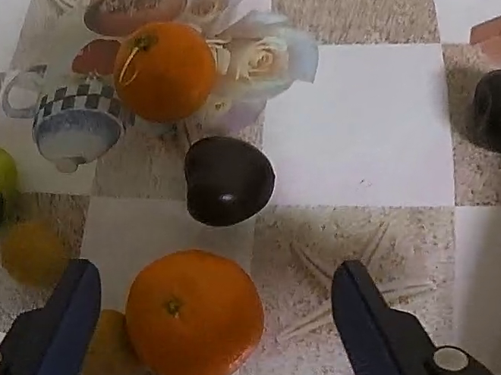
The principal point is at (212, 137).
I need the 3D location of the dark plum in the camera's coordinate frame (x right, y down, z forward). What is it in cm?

(0.5, 1.3, 14.0)

